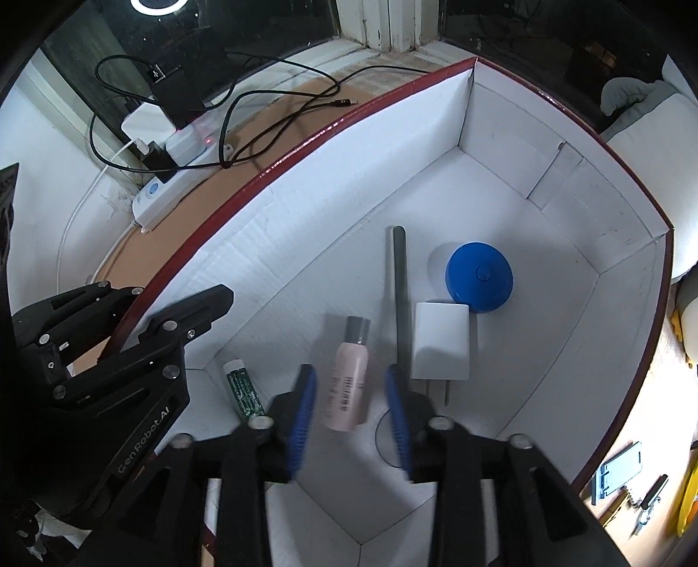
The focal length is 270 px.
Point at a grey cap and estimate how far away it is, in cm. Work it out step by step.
Location: (357, 330)
Opposite edges: (355, 343), (359, 316)
Size in pixels = sqrt((359 - 355)^2 + (343 - 316)^2) = 27 px
Actual size: about 1.8 cm
Depth = focal length * actual size / size in pixels = 270 * 1.8 / 27 = 18.0 cm
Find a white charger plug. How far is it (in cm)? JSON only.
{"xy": [441, 340], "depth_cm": 15.2}
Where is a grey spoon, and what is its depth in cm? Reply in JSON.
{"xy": [400, 288], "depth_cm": 18.4}
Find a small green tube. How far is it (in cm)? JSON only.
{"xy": [242, 386], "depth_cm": 16.7}
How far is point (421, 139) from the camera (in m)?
0.17
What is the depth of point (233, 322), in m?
0.18
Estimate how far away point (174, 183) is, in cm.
21.7
